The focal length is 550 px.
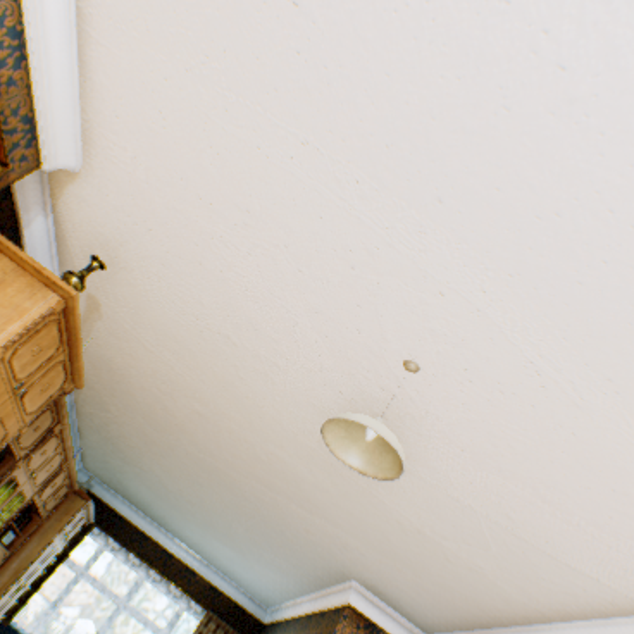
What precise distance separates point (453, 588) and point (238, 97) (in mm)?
4607

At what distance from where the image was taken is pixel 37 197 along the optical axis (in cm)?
416

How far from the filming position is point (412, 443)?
385 centimetres

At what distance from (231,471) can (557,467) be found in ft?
12.4

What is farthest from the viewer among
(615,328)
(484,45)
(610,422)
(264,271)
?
(264,271)

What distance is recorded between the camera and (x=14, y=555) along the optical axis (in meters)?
7.35

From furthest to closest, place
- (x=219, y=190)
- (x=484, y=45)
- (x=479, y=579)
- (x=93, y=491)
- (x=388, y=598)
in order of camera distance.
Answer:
1. (x=93, y=491)
2. (x=388, y=598)
3. (x=479, y=579)
4. (x=219, y=190)
5. (x=484, y=45)

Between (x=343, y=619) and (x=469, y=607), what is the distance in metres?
1.73

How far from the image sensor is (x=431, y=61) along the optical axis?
2.11 meters

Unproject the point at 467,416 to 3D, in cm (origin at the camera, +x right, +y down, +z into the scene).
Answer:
(92, 61, 334)

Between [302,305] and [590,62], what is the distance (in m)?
2.06

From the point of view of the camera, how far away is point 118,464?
8446 millimetres

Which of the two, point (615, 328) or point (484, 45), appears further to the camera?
point (615, 328)

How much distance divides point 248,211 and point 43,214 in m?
2.11

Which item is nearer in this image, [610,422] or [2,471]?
[610,422]

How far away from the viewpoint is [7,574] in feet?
23.7

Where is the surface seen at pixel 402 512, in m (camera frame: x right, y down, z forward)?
(0.72, 1.66, 4.60)

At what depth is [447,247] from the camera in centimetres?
262

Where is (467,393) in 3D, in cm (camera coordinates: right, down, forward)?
(88, 45, 321)

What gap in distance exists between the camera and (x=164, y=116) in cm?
303

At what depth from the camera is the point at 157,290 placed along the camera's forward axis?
430 centimetres

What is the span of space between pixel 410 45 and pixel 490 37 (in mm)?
299

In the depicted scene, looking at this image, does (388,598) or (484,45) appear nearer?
(484,45)
